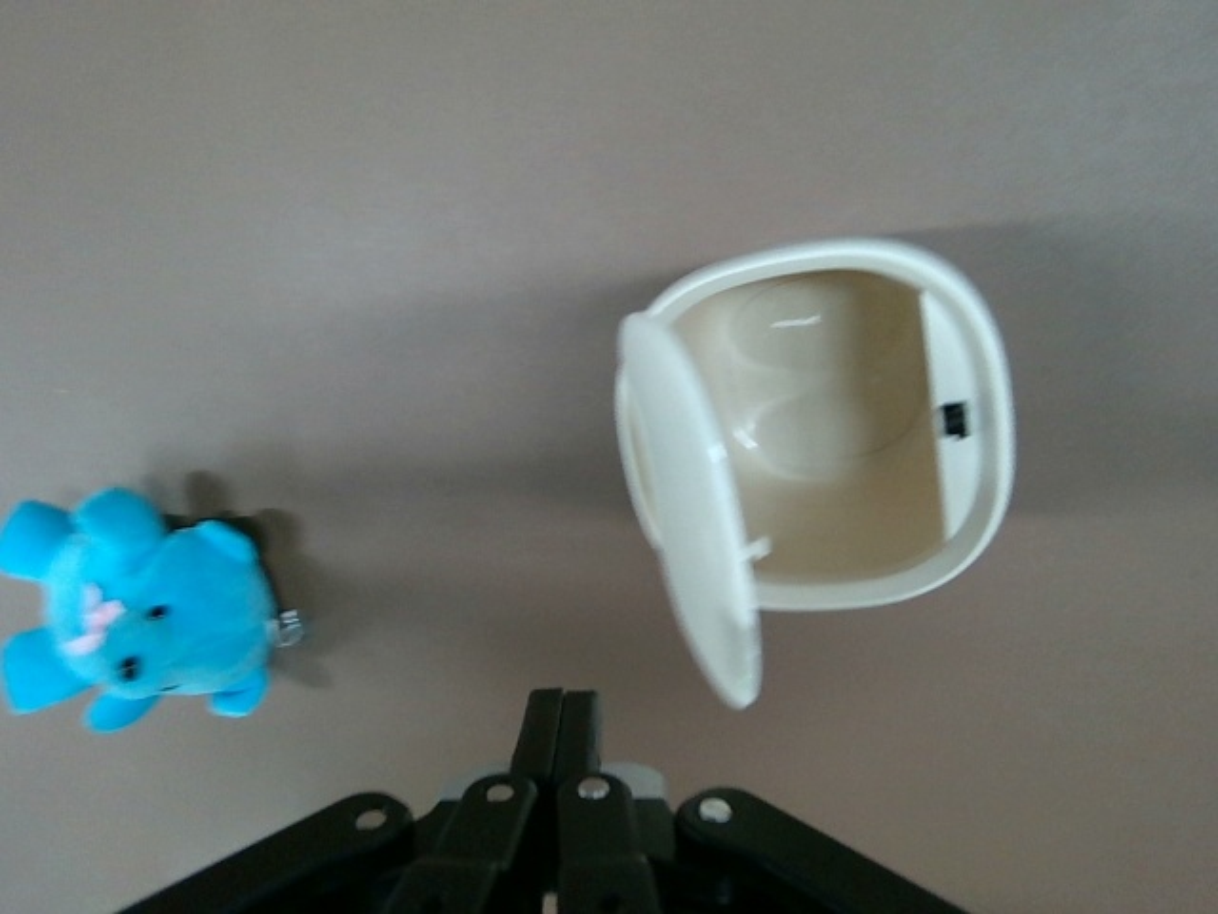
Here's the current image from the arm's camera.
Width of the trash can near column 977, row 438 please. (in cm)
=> 13.5 centimeters wide.
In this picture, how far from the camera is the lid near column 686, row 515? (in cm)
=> Maybe 22.1 centimeters.
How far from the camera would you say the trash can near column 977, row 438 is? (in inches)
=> Roughly 9.3 inches from the viewpoint.
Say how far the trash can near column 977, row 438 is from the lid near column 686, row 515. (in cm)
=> They're about 10.0 centimeters apart.
